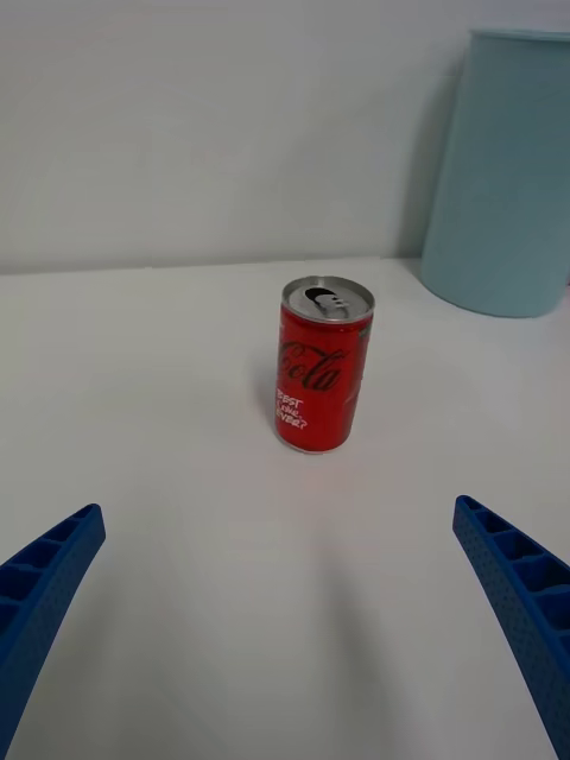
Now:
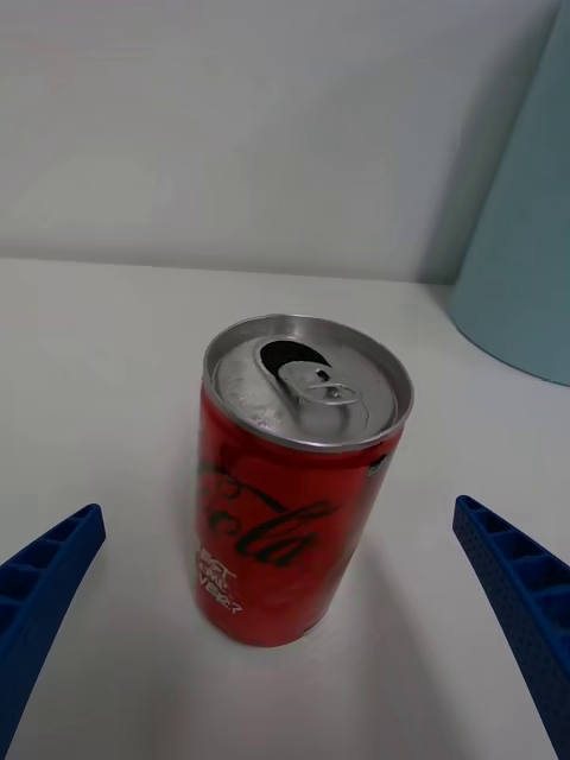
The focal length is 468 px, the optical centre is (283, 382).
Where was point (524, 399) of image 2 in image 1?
[471, 328]
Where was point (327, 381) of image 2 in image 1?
[336, 300]
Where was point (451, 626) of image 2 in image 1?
[418, 438]
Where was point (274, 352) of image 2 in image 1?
[311, 292]
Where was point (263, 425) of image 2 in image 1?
[312, 316]
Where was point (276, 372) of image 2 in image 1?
[313, 299]
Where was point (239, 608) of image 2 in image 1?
[305, 423]
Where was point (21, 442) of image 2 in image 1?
[157, 376]
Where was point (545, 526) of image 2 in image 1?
[477, 394]
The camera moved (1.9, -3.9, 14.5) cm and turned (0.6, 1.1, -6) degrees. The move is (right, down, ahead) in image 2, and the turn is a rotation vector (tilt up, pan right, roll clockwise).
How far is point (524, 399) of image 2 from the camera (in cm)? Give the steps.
Match in image 1: (471, 328)
Lens distortion: small
Corrected for the turn = (471, 328) rotated by (-0.6, -1.1, 6) degrees = (465, 353)
Parallax in x = 465 − 524 = -59 px
Pixels from centre = 465 − 283 = 182 px
Depth = (focal length × move right − pixels from centre × move ahead) ÷ parallax = (468 × 1.9 − 182 × 14.5) ÷ (-59) = (889.2 − 2639) ÷ (-59) = -1749.8 ÷ (-59) = 29.7 cm
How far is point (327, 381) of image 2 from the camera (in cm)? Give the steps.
Match in image 1: (336, 300)
Lens distortion: small
Corrected for the turn = (336, 300) rotated by (-0.6, -1.1, 6) degrees = (335, 311)
Parallax in y = 311 − 381 = -70 px
Pixels from centre = 311 − 382 = -71 px
Depth = (focal length × move down − pixels from centre × move ahead) ÷ parallax = (468 × (-3.9) − (-71) × 14.5) ÷ (-70) = (-1825.2 − (-1029.5)) ÷ (-70) = -795.7 ÷ (-70) = 11.4 cm
